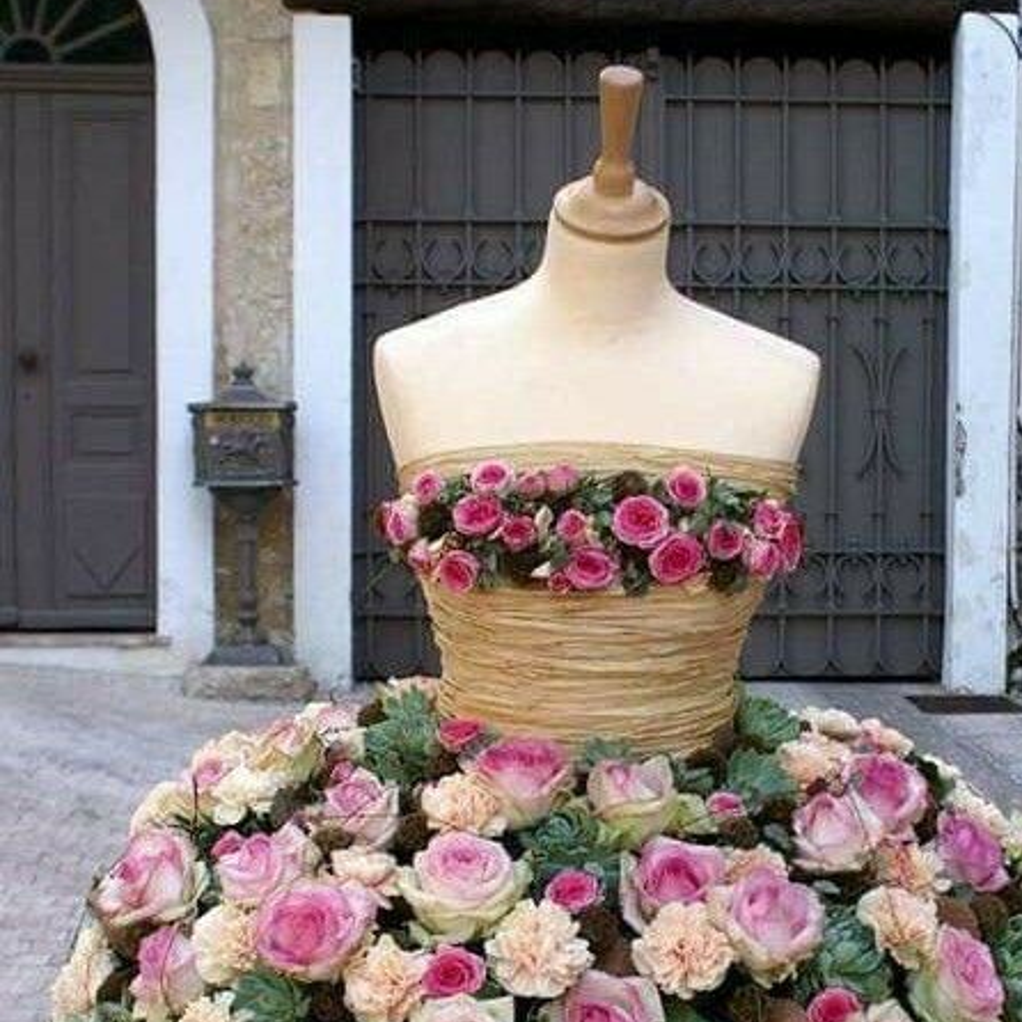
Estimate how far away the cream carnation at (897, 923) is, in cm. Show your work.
Endpoints: (901, 887), (901, 967)
Real span ≈ 6.5 cm
Span in the image = 967 - 887 = 80 px
Focal length ≈ 2270 px
Distance from the camera = focal length * real span / span in the image = 2270 * 6.5 / 80 = 184.4 cm
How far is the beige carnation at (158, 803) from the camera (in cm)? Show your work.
Endpoints: (129, 821), (195, 807)
Real span ≈ 6.3 cm
Span in the image = sqrt((195 - 129)^2 + (821 - 807)^2) = 67 px
Distance from the camera = focal length * real span / span in the image = 2270 * 6.3 / 67 = 213.4 cm
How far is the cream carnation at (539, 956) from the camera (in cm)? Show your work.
Endpoints: (572, 918), (503, 988)
Real span ≈ 7.7 cm
Span in the image = sqrt((572 - 503)^2 + (988 - 918)^2) = 98 px
Distance from the camera = focal length * real span / span in the image = 2270 * 7.7 / 98 = 178.4 cm
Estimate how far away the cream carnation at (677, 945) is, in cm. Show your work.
Endpoints: (651, 920), (722, 983)
Real span ≈ 7.4 cm
Span in the image = sqrt((722 - 651)^2 + (983 - 920)^2) = 95 px
Distance from the camera = focal length * real span / span in the image = 2270 * 7.4 / 95 = 176.8 cm
